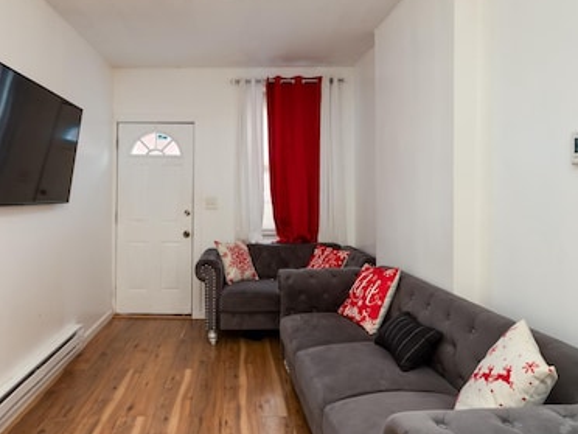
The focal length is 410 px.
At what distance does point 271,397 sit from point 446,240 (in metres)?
1.50

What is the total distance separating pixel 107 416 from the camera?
2.45 metres

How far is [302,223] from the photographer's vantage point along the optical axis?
4.38 metres

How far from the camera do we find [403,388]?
2.03 meters

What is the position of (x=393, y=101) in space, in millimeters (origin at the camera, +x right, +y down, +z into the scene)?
(757, -868, 3127)

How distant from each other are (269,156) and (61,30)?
2.26 m

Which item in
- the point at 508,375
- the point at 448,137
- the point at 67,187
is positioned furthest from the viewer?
the point at 67,187

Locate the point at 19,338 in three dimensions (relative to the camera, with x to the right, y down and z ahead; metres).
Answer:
(-1.67, 0.74, 2.40)

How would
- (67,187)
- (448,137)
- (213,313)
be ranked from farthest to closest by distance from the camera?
(213,313) → (67,187) → (448,137)

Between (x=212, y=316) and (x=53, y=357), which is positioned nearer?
(x=53, y=357)

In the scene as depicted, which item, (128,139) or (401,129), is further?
(128,139)

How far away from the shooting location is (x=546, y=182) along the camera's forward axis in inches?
73.7

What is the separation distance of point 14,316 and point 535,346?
2608 mm

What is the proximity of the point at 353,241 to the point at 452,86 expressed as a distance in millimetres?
2488

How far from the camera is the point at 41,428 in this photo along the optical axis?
89.6 inches

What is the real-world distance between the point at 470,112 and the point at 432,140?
0.97ft

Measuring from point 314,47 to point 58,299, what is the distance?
307 centimetres

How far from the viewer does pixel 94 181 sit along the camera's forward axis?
12.2 ft

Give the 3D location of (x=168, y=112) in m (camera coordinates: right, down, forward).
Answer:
(-1.34, -1.15, 4.30)

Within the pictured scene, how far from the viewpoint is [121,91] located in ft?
13.9

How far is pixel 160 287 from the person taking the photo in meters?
4.42

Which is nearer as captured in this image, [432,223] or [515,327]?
[515,327]

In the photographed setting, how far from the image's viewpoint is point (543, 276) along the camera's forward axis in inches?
75.9
